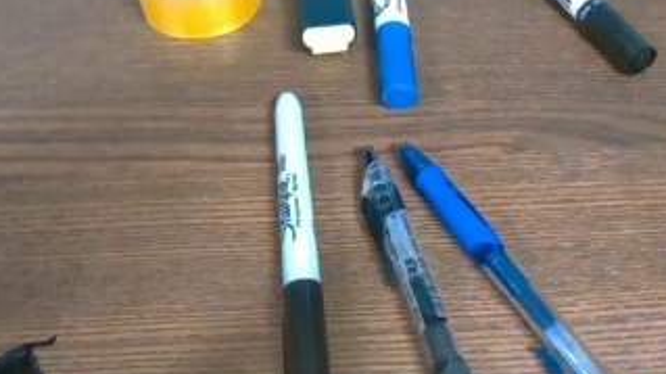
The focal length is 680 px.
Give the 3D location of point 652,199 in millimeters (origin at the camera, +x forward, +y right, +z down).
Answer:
(247, 120, 5)

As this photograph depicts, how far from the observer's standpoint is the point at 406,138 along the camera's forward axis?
0.879 feet

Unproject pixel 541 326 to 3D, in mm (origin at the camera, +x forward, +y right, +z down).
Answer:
(214, 67, 44)

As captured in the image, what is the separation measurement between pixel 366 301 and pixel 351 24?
120 millimetres

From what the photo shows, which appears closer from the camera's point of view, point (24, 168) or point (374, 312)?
point (374, 312)

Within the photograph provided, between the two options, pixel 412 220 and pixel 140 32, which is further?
pixel 140 32

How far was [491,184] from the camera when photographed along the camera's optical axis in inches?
9.98

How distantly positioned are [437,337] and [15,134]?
0.603ft

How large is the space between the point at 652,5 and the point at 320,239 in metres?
0.20

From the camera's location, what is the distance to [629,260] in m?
0.23

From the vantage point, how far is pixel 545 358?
0.21 meters

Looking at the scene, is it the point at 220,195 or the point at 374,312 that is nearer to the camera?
the point at 374,312

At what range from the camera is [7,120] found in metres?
0.28

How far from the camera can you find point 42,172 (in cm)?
26.6

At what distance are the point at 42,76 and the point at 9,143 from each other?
1.45 inches

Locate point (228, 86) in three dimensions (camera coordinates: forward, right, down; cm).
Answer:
(28.8, -4.3, -4.3)

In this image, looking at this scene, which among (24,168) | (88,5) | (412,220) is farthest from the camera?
(88,5)

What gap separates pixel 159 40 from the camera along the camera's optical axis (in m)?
0.30

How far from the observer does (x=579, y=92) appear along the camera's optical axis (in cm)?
27.9

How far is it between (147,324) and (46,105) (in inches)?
4.45

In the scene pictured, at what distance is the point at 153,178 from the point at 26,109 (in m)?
0.07

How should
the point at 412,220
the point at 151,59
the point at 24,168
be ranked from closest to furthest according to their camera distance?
the point at 412,220
the point at 24,168
the point at 151,59

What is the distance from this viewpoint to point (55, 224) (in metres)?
0.25
